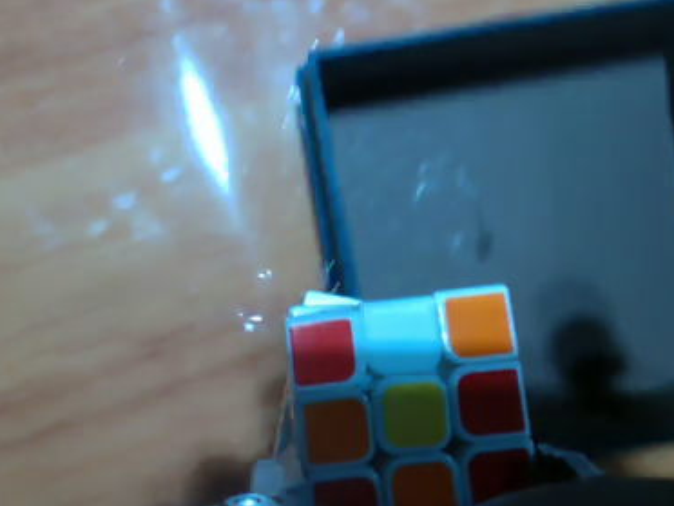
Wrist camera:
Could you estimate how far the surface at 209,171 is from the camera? around 332 mm
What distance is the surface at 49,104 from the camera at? around 325 mm
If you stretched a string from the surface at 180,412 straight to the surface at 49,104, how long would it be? around 136 mm
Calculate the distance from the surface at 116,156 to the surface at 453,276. around 146 mm
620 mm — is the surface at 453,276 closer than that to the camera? yes
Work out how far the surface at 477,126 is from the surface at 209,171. around 110 mm
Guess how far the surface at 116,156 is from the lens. around 328 mm
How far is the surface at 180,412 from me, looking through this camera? around 332 mm
